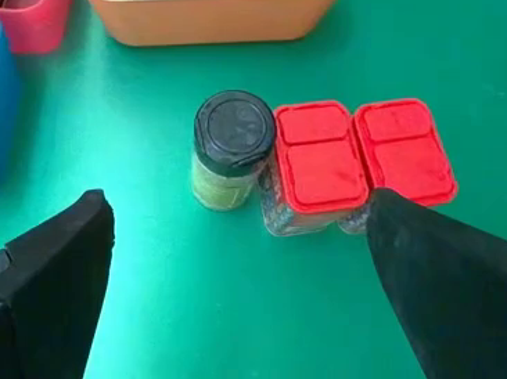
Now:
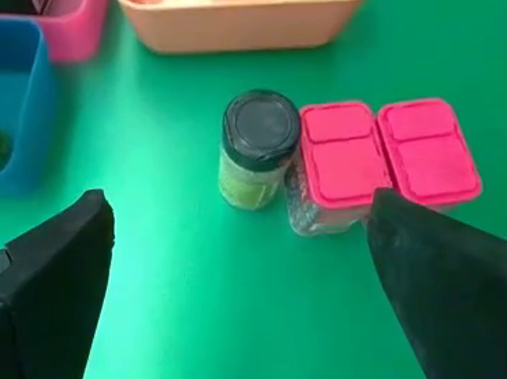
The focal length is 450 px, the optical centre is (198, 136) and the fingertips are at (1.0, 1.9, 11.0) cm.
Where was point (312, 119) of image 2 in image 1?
[287, 120]
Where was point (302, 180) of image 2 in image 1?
[277, 182]
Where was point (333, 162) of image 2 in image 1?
[308, 165]
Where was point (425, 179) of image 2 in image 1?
[402, 181]
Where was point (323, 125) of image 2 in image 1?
[298, 126]
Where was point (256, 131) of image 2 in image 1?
[229, 136]
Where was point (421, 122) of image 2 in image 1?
[398, 123]
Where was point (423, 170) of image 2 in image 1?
[399, 173]
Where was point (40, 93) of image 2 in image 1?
[0, 90]
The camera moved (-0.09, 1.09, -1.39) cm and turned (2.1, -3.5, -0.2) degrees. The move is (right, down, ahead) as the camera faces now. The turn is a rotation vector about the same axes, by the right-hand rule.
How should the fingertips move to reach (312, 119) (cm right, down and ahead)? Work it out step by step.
Same point in image 1: (287, 120)
Lens distortion: small
With the camera's turn undone = (287, 120) rotated by (-2.1, 3.5, 0.2) degrees = (316, 137)
Shift in y = 137 - 119 = 18 px
Pixels from centre = 137 - 136 = 1 px
Depth = (focal length * move down - pixels from centre * move ahead) / shift = (450 * 1.09 - 1 * (-1.39)) / 18 = (490.5 - (-1.39)) / 18 = 491.89 / 18 = 27.3 cm
Right of the camera = (x - centre x) * depth / focal length = (312 - 198) * 27.3 / 450 = 6.9 cm
Down from the camera = (y - centre y) * depth / focal length = (119 - 136) * 27.3 / 450 = -1.0 cm
From the fingertips = (right, down, depth) - fingertips = (6.9, -1.0, 27.3) - (1.0, 1.9, 11.0) = (5.9, -2.9, 16.3) cm
Between the fingers? no
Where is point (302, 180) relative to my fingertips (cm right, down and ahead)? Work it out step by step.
Same point in image 1: (277, 182)
Lens distortion: small
With the camera's turn undone = (277, 182) rotated by (-2.1, 3.5, 0.2) degrees = (306, 200)
Shift in y = 200 - 180 = 20 px
Pixels from centre = 200 - 136 = 64 px
Depth = (focal length * move down - pixels from centre * move ahead) / shift = (450 * 1.09 - 64 * (-1.39)) / 20 = (490.5 - (-88.96)) / 20 = 579.46 / 20 = 29.0 cm
Right of the camera = (x - centre x) * depth / focal length = (302 - 198) * 29.0 / 450 = 6.7 cm
Down from the camera = (y - centre y) * depth / focal length = (180 - 136) * 29.0 / 450 = 2.8 cm
From the fingertips = (right, down, depth) - fingertips = (6.7, 2.8, 29.0) - (1.0, 1.9, 11.0) = (5.7, 0.9, 18.0) cm
Between the fingers? no
